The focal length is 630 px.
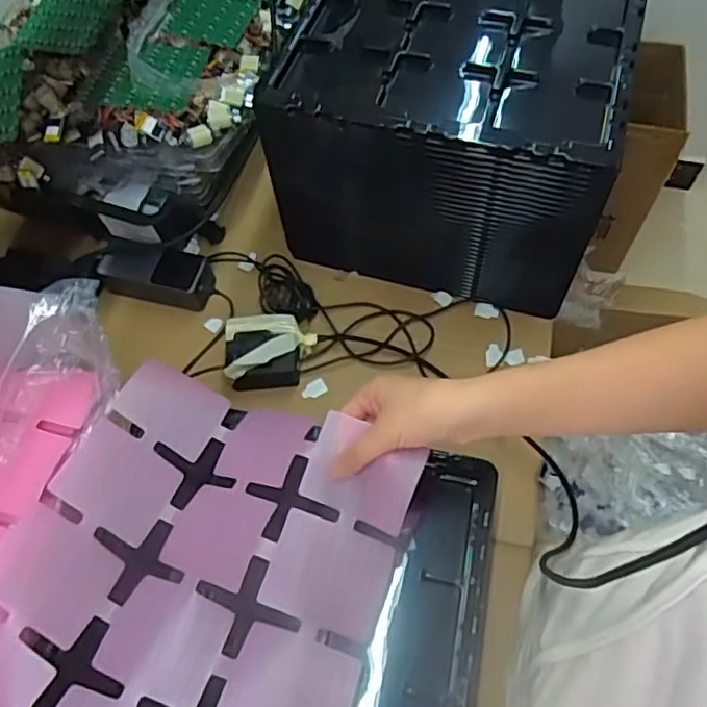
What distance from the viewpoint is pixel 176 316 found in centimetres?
75.6

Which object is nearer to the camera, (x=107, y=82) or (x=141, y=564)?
(x=141, y=564)

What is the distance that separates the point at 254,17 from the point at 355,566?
632 mm

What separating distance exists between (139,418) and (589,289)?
32.37 inches

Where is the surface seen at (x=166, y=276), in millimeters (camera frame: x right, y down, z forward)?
(-220, -91, 731)

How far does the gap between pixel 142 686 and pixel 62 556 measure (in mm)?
111

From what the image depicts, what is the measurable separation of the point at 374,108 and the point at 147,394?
1.072 feet

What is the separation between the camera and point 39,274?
0.727m

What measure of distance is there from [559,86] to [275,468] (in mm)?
528

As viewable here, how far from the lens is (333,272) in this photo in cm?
76.9

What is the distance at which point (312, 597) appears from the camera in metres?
0.488

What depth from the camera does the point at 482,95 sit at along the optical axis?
57.9 centimetres

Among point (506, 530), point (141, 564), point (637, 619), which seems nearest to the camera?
point (637, 619)

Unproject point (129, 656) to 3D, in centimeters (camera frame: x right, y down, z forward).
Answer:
(-16.3, 21.9, 47.6)

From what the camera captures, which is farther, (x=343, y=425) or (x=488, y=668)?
(x=488, y=668)

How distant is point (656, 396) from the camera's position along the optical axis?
0.444 m

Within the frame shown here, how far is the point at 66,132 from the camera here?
68.6 centimetres

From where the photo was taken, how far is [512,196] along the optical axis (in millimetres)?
584

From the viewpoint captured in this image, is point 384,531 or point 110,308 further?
point 110,308

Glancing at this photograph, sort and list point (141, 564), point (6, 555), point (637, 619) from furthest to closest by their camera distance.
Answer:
point (141, 564) > point (6, 555) > point (637, 619)

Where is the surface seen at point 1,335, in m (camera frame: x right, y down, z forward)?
(-0.331, -0.018, 0.589)

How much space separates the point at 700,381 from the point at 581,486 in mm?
684

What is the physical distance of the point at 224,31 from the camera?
0.717 meters
